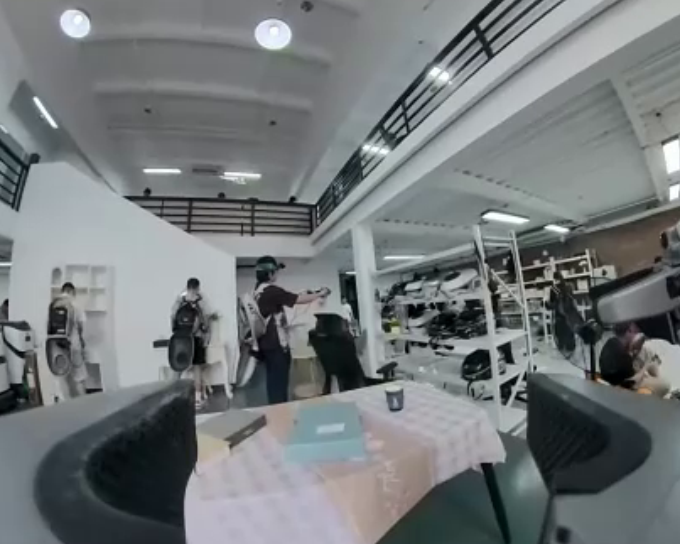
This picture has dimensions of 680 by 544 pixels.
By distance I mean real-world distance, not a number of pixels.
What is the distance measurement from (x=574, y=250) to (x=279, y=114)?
8114mm

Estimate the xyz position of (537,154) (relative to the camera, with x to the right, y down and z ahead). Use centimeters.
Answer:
(226.0, -135.5, 224.0)

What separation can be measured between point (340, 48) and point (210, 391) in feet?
21.444

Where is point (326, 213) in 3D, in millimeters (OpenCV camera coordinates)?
(-321, -1319, 5689)

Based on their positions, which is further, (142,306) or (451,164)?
(142,306)

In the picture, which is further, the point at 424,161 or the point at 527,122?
the point at 424,161

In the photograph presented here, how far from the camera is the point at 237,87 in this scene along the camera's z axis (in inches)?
189.28

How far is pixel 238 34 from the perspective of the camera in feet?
11.601

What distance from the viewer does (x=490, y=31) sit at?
1.535m

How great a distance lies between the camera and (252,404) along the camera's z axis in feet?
10.188

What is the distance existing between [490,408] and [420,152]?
8.512 feet

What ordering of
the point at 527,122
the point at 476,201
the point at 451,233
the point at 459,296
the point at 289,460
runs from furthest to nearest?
the point at 451,233 → the point at 476,201 → the point at 459,296 → the point at 527,122 → the point at 289,460

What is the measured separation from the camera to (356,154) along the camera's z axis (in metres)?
4.156

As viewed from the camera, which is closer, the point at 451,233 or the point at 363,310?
the point at 363,310

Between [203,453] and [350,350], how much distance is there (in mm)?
1277

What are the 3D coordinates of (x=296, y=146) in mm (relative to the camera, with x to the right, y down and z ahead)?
(-1385, -3751, 7139)

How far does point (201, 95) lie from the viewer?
4.833 m

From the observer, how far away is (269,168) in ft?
26.388

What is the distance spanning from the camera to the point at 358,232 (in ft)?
12.265

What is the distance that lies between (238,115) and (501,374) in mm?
7365

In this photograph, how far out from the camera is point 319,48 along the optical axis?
4.058m

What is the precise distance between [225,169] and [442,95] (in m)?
7.340

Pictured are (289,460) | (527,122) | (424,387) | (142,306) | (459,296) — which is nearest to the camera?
(289,460)
